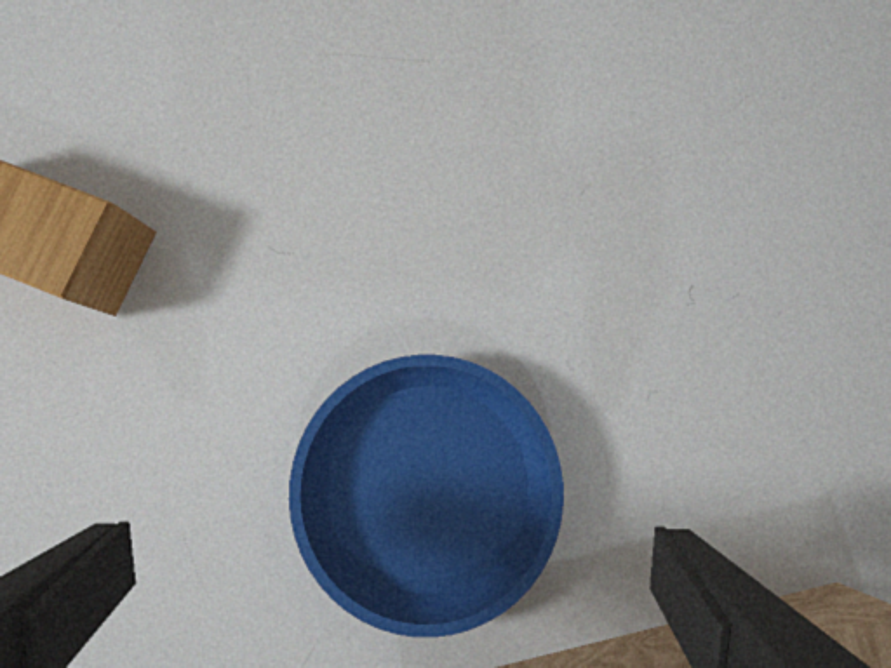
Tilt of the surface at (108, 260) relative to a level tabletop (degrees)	90°
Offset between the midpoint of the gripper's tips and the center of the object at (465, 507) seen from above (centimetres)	1.0 cm
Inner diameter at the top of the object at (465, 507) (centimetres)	6.1 cm
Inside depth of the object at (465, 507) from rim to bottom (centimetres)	0.9 cm
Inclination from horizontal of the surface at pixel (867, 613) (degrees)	88°
